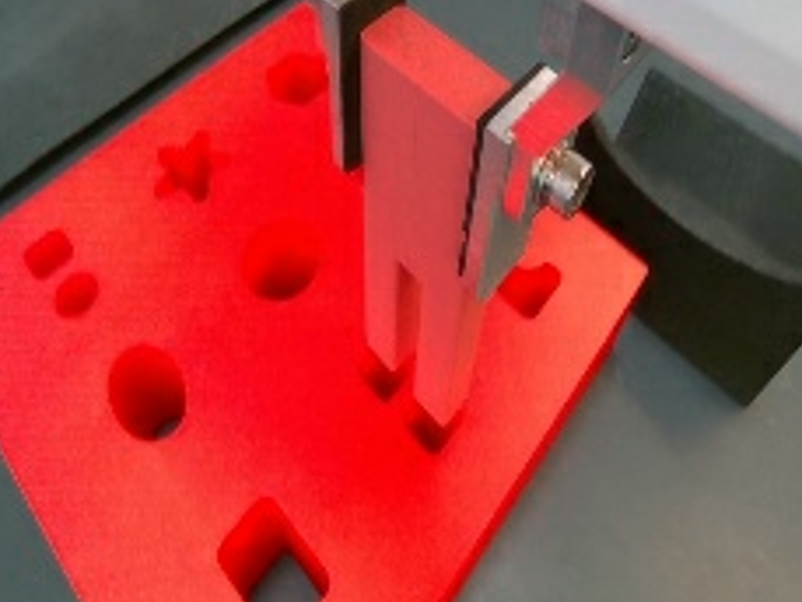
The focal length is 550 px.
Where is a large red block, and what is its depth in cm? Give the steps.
Position in the image: (173, 383)
Opposite edges: (14, 211), (476, 558)
Apparent size = √((476 − 14)² + (558 − 211)²) = 578 px
Real size ≈ 23.4 cm
Depth = focal length × real size ÷ apparent size = 550 × 23.4 ÷ 578 = 22.3 cm
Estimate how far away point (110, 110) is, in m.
0.356
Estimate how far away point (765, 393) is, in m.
0.272
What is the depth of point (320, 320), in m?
0.229
